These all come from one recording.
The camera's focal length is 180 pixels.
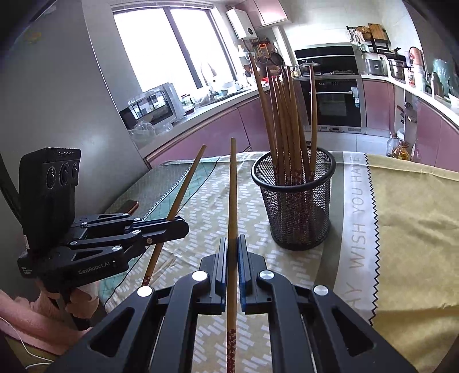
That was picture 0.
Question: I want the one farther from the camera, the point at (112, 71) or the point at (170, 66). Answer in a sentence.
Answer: The more distant is the point at (170, 66).

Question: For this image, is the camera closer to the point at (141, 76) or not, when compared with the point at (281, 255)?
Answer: no

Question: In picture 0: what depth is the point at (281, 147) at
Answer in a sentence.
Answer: Its depth is about 196 mm.

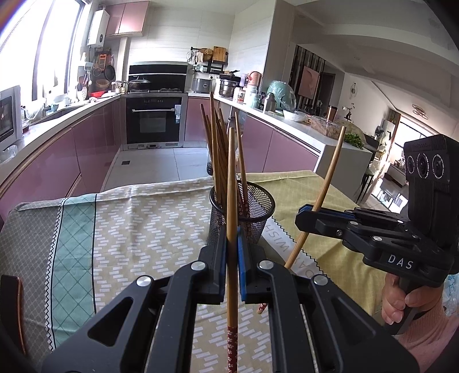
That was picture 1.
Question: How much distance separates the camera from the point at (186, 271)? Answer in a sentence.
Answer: It's roughly 74 mm from the lens.

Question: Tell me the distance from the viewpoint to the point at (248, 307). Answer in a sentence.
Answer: It's 193 mm away.

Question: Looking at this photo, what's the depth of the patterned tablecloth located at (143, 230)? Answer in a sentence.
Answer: I'd say 272 mm.

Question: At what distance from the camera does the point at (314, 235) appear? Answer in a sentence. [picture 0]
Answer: I'd estimate 183 mm.

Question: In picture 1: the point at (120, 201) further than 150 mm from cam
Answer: yes

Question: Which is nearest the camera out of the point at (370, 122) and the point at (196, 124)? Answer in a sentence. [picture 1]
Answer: That's the point at (196, 124).

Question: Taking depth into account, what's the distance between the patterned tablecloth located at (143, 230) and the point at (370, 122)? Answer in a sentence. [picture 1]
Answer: That's roughly 6140 mm.

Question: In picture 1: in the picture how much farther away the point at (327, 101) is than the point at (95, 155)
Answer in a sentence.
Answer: I'd say 2501 mm.

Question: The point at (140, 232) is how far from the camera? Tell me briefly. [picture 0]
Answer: Roughly 130 mm from the viewpoint.

